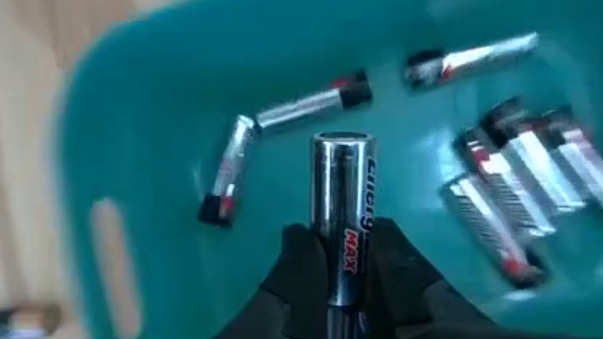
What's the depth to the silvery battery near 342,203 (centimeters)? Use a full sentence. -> The estimated depth of the silvery battery near 342,203 from the camera is 9.8 centimeters.
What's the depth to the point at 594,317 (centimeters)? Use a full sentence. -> The estimated depth of the point at 594,317 from the camera is 18.7 centimeters.
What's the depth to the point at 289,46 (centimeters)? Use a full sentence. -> The estimated depth of the point at 289,46 from the camera is 18.3 centimeters.
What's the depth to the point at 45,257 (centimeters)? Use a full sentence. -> The estimated depth of the point at 45,257 from the camera is 23.1 centimeters.
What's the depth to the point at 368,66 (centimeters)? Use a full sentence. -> The estimated depth of the point at 368,66 from the camera is 21.3 centimeters.
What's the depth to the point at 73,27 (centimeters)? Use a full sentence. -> The estimated depth of the point at 73,27 from the camera is 24.1 centimeters.
